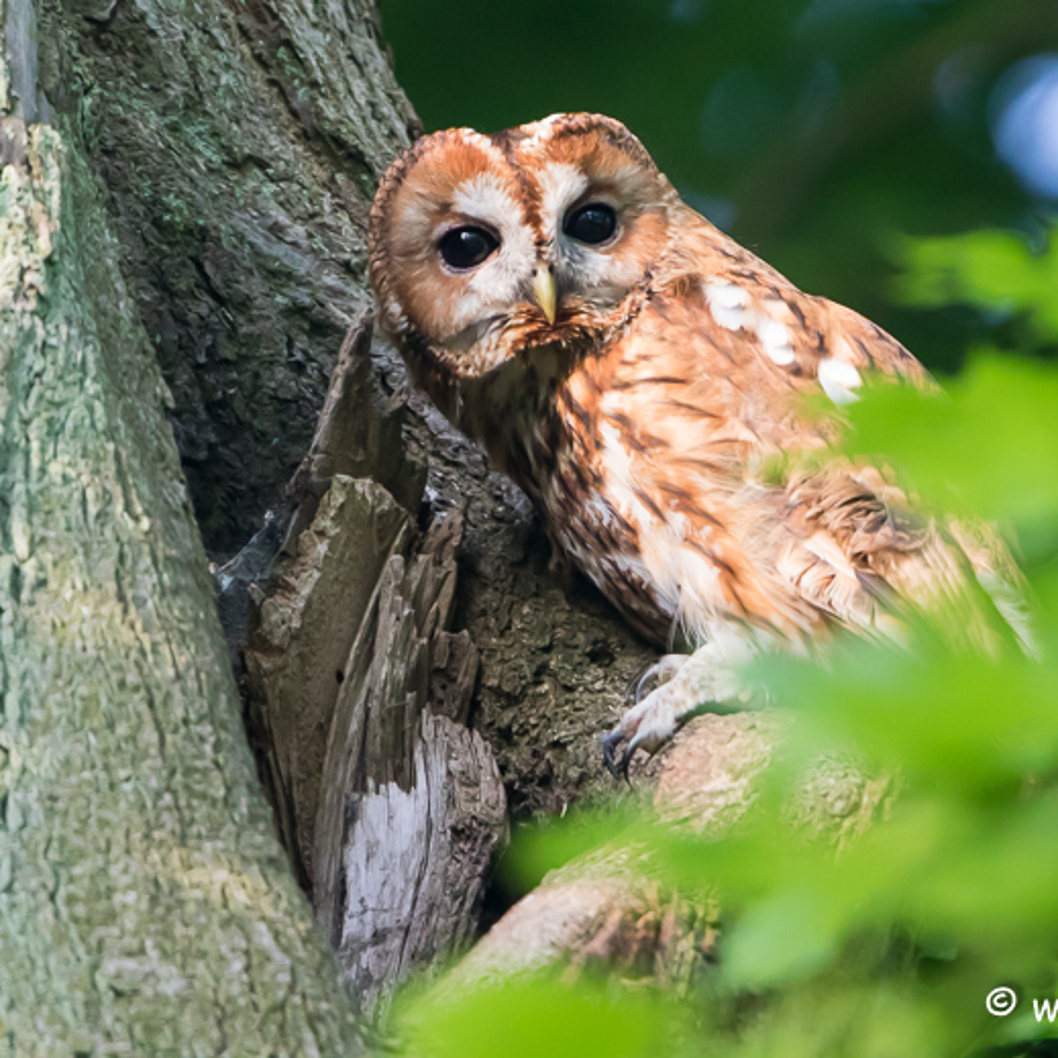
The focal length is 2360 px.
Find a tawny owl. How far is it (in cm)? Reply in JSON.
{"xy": [659, 402], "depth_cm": 94.2}
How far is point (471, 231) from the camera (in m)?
0.990
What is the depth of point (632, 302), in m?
0.994
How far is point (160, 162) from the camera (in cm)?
92.9
